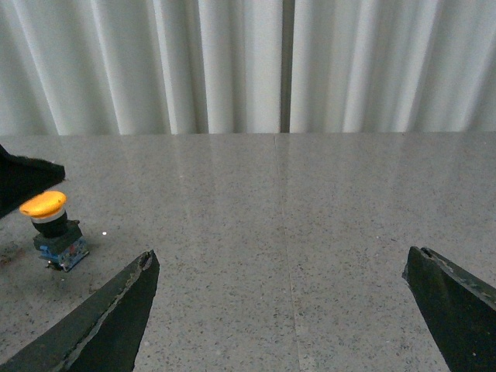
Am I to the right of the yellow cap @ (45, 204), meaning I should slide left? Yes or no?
yes

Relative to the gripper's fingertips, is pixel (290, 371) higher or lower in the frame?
lower

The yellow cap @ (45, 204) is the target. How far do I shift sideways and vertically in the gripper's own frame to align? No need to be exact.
left 20 centimetres / down 8 centimetres

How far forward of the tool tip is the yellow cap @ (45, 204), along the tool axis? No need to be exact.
16 centimetres

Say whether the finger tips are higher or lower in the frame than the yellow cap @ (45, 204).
lower

